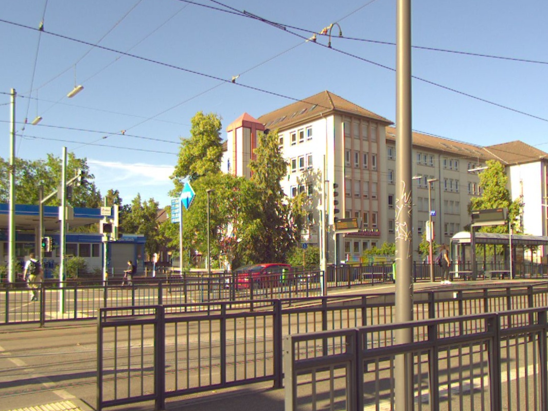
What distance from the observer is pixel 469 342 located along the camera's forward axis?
27.6ft

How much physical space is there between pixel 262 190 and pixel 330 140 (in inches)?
364

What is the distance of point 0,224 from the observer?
47.8 meters

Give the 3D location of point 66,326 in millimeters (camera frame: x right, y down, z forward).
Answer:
(-4379, 2454, 10305)

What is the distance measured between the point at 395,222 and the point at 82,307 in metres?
12.5

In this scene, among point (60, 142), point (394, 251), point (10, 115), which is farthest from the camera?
point (10, 115)

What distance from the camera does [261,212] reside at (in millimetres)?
52860

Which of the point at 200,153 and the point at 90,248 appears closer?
the point at 90,248

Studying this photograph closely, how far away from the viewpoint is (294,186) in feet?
200

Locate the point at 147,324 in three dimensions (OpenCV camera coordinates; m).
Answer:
(-2.70, 2.46, 10.61)

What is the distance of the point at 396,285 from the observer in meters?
3.24

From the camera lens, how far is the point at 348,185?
5782 cm

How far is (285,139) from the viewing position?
6269 centimetres

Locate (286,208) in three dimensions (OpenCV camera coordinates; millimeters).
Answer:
(1281, 350, 53756)

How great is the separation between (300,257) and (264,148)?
12.3 m

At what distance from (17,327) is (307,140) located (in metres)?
51.6

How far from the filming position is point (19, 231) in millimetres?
47882

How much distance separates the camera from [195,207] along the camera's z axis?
152 ft

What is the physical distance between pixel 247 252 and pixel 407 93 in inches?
1987

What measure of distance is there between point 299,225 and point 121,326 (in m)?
44.1

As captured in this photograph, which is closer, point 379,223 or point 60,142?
point 60,142

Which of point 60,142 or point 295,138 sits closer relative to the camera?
point 60,142

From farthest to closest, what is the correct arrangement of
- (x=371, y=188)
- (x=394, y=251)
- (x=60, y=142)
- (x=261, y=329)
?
(x=371, y=188) > (x=60, y=142) > (x=261, y=329) > (x=394, y=251)
